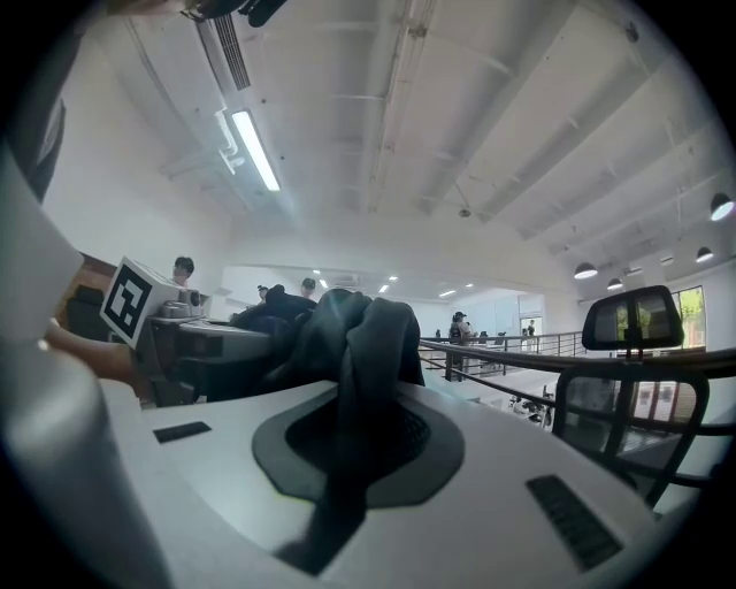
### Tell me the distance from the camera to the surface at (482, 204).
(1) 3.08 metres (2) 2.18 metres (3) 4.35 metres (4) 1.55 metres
(1) 3.08 metres

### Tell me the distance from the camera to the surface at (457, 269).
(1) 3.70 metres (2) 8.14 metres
(1) 3.70 metres

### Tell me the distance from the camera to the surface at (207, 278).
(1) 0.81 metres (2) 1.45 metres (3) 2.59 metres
(3) 2.59 metres

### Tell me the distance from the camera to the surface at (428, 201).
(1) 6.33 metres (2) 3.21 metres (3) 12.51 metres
(2) 3.21 metres

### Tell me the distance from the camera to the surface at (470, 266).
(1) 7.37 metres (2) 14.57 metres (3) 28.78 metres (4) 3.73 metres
(4) 3.73 metres

